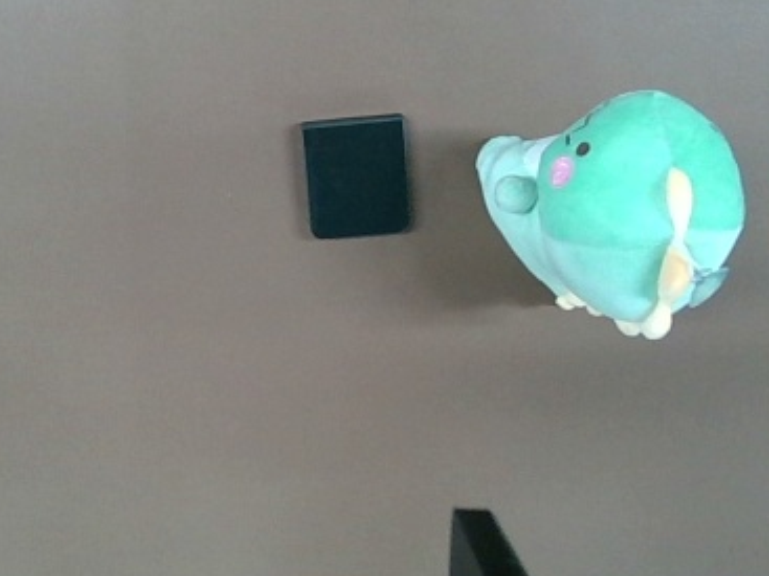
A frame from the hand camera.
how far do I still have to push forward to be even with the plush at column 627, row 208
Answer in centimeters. Approx. 25.2 cm
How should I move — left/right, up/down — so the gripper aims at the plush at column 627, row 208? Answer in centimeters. Right: 19.3 cm, up: 4.4 cm
